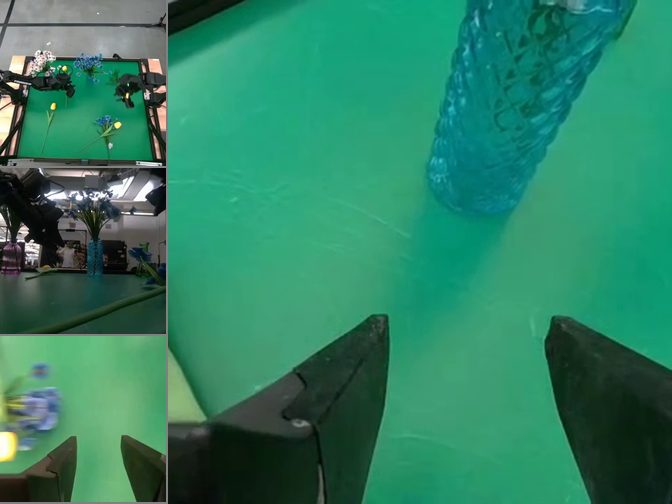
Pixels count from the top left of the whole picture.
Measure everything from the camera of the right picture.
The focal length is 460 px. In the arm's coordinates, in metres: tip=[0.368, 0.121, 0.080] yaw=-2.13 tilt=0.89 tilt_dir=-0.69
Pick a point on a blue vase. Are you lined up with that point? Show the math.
Blue vase: pixel (524, 98)
Going straight down, the gripper lands at: (407, 409)
Error right in the picture ~ 0.030 m
Error up in the picture ~ 0.095 m
Picture right, in the arm's axes = (cos(yaw), sin(yaw)) = (cos(-2.13), sin(-2.13)) = (-0.531, -0.848)
Picture up, in the arm's axes = (-sin(yaw), cos(yaw)) = (0.848, -0.531)
Move = error right * picture right + error up * picture up = 0.030 * (-0.531, -0.848) + 0.095 * (0.848, -0.531) = (0.065, -0.076) m
New position = tip + move = (0.368, 0.121) + (0.065, -0.076) = (0.433, 0.045) m
Length of the move = sqrt(0.065**2 + (-0.076)**2) = 0.100 m
Lined up (within 0.02 m)? 0.100 >= 0.02, so no
